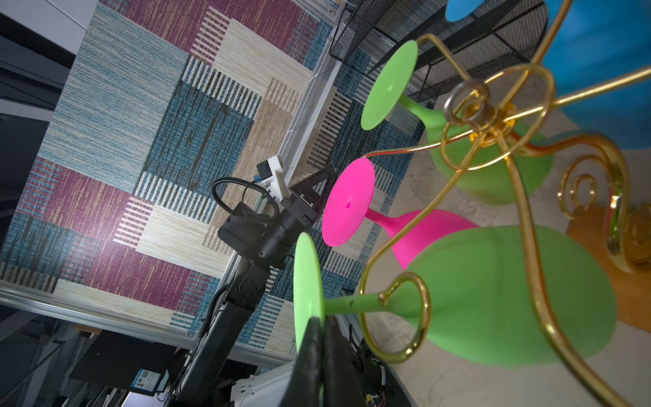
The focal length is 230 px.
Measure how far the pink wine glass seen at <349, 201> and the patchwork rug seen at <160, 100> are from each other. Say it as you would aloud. sixty-eight centimetres
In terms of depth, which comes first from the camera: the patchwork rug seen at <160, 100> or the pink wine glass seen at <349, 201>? the pink wine glass
